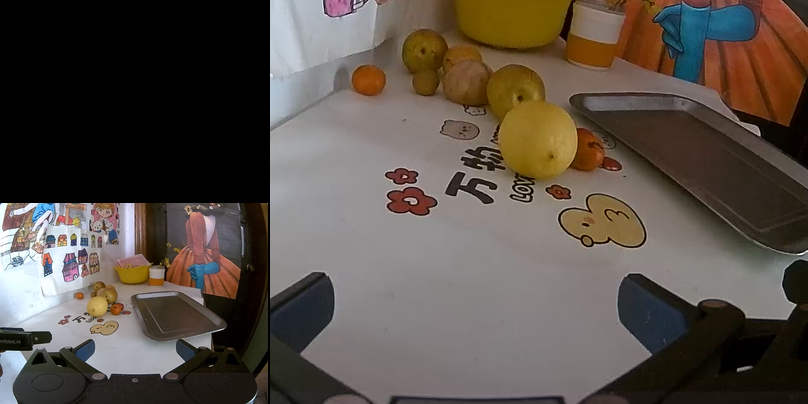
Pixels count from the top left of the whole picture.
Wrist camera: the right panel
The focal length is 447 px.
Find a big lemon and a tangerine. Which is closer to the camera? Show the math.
Big lemon: pixel (538, 141), depth ≈ 29.4 cm
Tangerine: pixel (591, 149), depth ≈ 33.3 cm
Comparison: 29.4 < 33.3
Answer: big lemon
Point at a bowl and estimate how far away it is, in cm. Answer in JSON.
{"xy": [507, 14], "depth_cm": 60.3}
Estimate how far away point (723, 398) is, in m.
0.053
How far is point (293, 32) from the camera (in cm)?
30.4
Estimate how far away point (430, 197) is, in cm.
27.7
